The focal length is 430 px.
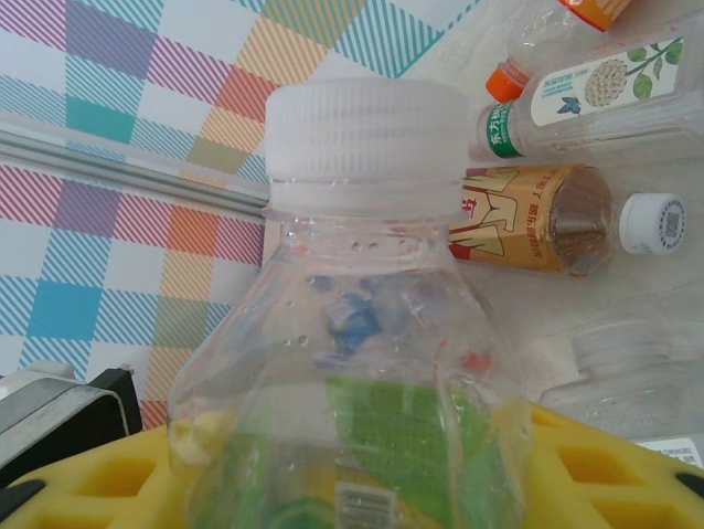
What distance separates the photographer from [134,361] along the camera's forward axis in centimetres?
70.2

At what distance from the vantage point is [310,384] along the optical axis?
2.55 inches

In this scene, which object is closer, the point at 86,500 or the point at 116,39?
the point at 86,500

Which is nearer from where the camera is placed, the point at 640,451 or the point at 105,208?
the point at 640,451

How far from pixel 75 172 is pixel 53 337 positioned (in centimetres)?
27.2

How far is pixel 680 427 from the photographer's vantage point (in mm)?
219

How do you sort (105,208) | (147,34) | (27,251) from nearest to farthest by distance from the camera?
(147,34) < (27,251) < (105,208)

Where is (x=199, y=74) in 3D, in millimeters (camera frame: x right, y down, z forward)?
(-193, -239, 541)

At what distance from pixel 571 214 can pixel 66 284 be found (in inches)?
28.54

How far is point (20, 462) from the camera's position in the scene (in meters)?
0.092

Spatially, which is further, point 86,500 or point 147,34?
point 147,34

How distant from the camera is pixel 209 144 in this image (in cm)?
68.6

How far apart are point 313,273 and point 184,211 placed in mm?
802

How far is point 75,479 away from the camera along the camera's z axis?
0.062 meters

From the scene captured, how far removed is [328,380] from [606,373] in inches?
9.73

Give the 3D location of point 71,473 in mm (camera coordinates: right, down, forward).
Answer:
(-42, 31, 63)

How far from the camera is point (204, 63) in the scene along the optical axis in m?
0.523

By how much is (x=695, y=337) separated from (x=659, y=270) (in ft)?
0.130

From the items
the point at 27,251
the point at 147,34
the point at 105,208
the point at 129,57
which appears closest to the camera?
the point at 147,34

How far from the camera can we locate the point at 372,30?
470 mm

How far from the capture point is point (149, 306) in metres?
0.736

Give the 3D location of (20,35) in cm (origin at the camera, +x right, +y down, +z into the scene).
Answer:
(-37.9, -26.1, 48.8)

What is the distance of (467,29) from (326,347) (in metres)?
0.438
